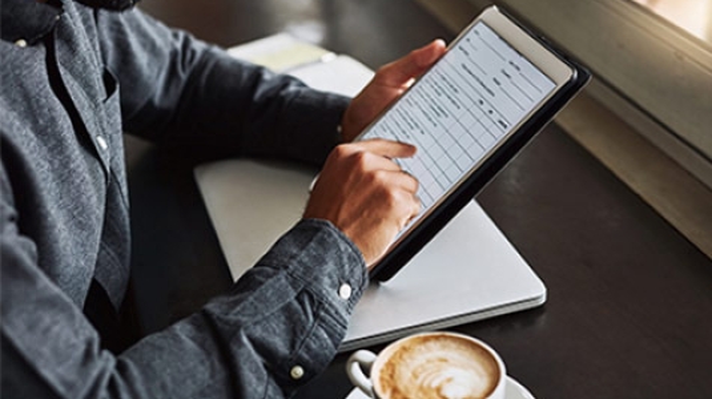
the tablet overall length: 9.0 inches
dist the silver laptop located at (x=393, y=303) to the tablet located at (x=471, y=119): 6.2 inches
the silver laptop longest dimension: 11.3 inches
